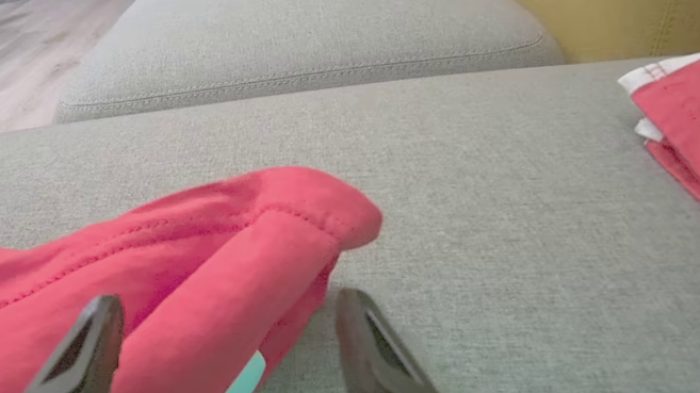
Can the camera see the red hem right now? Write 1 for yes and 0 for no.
1
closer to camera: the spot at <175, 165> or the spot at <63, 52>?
the spot at <175, 165>
